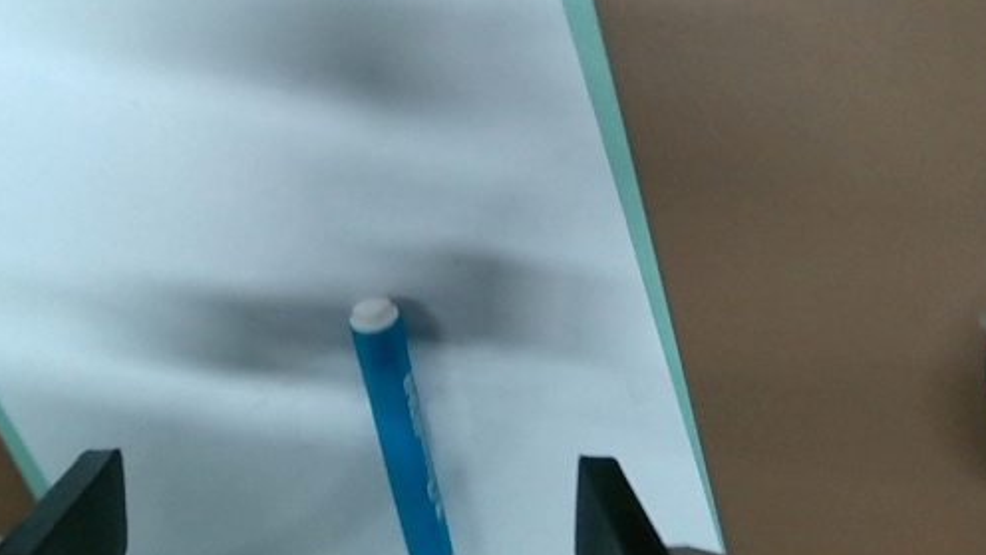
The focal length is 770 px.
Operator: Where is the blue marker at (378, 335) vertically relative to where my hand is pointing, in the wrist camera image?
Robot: Move 0.9 cm up.
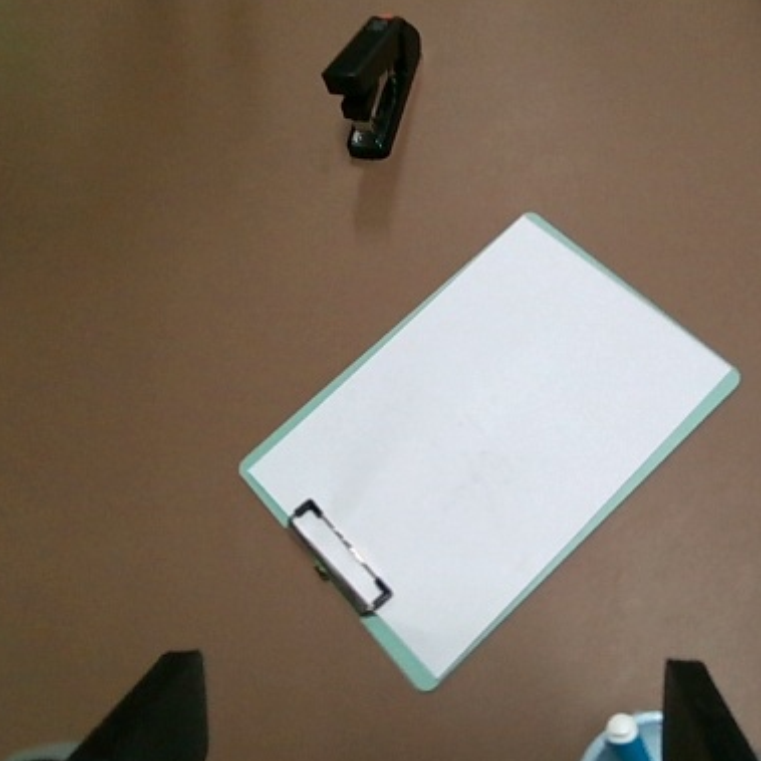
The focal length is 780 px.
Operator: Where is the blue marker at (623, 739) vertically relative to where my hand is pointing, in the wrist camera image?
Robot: Move 12.8 cm down.
